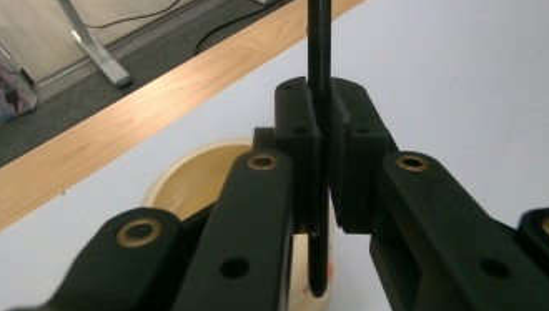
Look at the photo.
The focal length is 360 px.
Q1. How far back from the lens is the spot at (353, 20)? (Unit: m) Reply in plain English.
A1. 0.433 meters.

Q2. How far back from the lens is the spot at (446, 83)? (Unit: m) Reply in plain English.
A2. 0.349 meters.

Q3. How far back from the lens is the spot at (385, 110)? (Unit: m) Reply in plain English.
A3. 0.336 meters.

